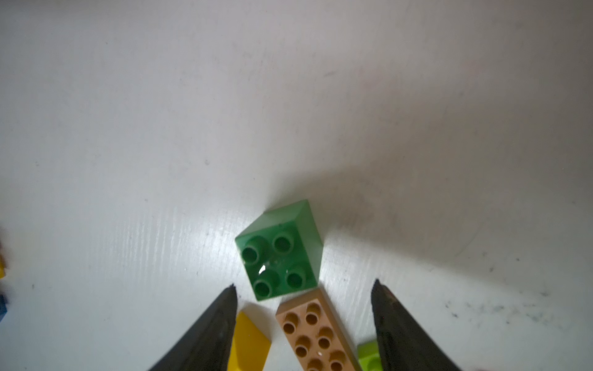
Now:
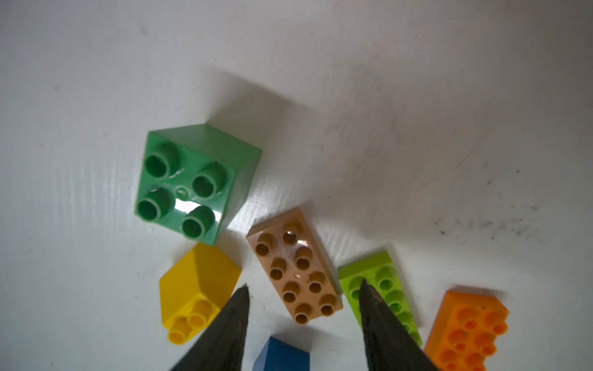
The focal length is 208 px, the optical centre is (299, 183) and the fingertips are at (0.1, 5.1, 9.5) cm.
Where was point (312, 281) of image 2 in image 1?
[333, 360]
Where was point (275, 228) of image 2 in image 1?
[299, 308]
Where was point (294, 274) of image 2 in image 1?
[317, 352]
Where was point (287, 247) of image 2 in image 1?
[309, 326]
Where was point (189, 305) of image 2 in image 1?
out of view
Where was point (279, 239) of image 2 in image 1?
[303, 319]
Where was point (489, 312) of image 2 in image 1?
out of view
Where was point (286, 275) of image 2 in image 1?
[309, 353]
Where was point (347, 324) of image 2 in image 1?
out of view
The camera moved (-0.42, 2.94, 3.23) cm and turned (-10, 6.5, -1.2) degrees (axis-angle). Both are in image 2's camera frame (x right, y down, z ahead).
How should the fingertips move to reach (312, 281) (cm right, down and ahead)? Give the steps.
In image 1: (333, 360)
Lens distortion: small, but non-square pixels can throw off triangulation
Estimated depth ≈ 12.0 cm
Right of the camera ≈ 0.8 cm
Down from the camera ≈ 5.3 cm
From the fingertips = (right, down, depth) − fingertips = (0.8, 5.3, 12.0) − (0.1, 5.1, 9.5) = (0.7, 0.2, 2.5) cm
Is that point where the fingertips would close? no
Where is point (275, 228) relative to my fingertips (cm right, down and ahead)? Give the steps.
In image 1: (299, 308)
Lens distortion: small, but non-square pixels can throw off triangulation
Estimated depth ≈ 11.7 cm
Right of the camera = (x − centre x) × depth ÷ focal length = (275 − 299) × 11.7 ÷ 208 = -1.3 cm
Down from the camera = (y − centre y) × depth ÷ focal length = (228 − 183) × 11.7 ÷ 208 = 2.5 cm
From the fingertips = (right, down, depth) − fingertips = (-1.3, 2.5, 11.7) − (0.1, 5.1, 9.5) = (-1.4, -2.6, 2.2) cm
Is that point where the fingertips would close? no
